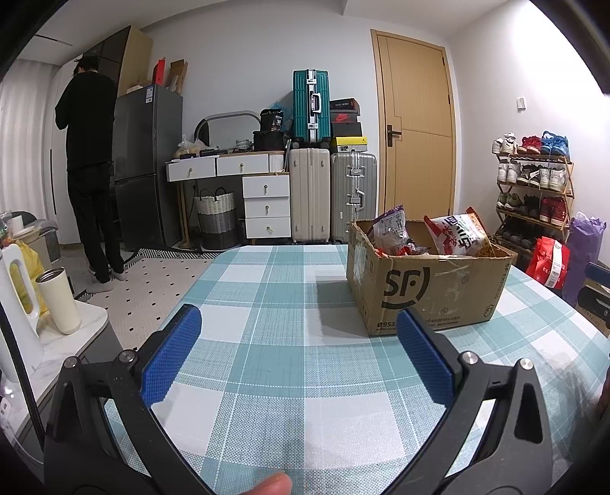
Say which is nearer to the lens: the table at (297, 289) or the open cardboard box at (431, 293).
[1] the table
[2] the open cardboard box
2
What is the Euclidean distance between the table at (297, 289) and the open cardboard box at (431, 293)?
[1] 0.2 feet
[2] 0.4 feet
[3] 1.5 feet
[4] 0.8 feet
4
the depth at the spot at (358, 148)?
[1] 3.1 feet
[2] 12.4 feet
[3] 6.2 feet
3
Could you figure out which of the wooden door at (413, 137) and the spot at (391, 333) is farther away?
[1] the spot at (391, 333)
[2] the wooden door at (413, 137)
2
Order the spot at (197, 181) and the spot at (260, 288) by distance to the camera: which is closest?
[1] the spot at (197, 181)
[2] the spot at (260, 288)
2
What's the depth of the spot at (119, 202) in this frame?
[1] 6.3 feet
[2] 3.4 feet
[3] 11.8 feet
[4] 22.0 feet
1
